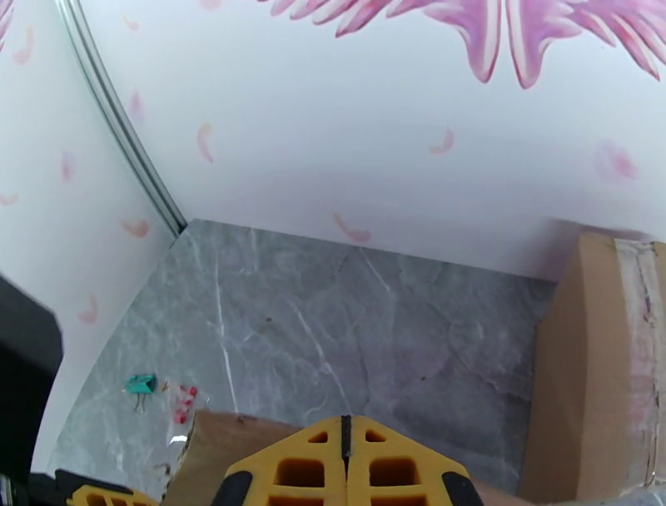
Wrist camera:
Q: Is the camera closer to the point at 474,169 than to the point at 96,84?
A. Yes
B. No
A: A
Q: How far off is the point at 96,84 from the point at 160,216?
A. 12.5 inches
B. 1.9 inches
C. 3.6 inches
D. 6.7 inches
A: A
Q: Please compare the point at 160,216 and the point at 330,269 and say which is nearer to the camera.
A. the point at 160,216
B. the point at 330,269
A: B
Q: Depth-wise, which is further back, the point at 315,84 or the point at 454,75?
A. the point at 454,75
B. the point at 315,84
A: B
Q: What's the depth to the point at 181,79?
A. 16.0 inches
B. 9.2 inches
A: A
